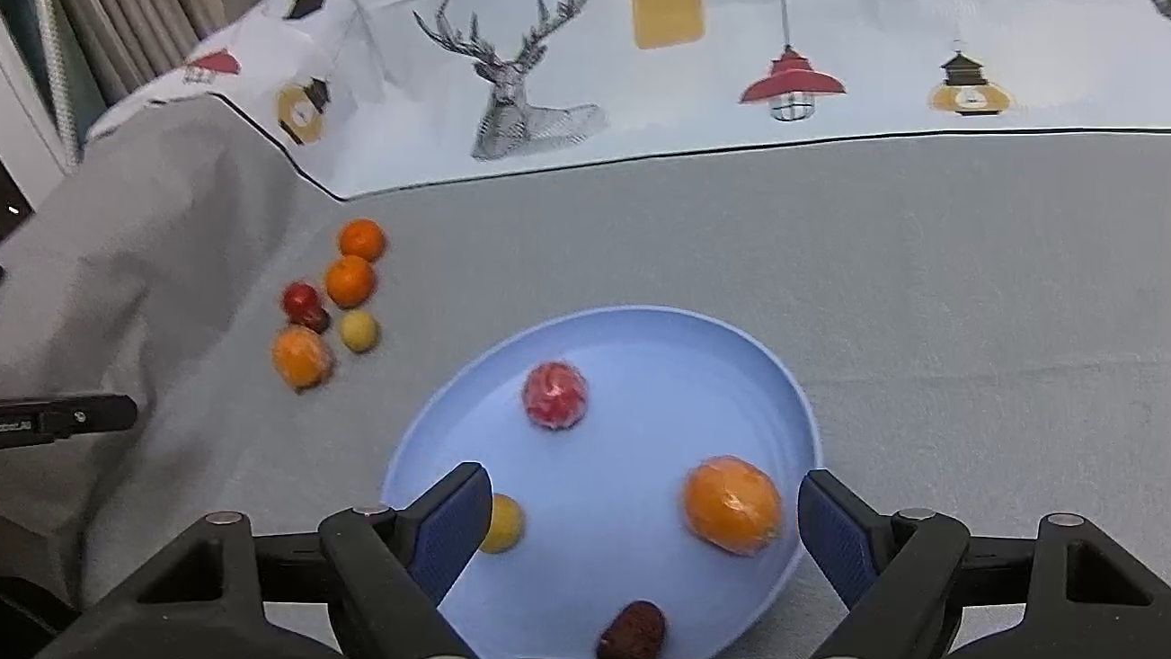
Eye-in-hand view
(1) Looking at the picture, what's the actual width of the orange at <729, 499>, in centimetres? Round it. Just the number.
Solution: 4
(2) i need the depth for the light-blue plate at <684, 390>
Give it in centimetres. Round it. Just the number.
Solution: 32
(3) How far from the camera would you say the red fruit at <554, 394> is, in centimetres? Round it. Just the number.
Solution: 32
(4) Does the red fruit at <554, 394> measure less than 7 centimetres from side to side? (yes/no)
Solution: yes
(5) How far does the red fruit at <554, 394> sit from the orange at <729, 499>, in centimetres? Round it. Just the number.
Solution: 11
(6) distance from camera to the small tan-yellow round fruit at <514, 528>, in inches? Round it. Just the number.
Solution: 11
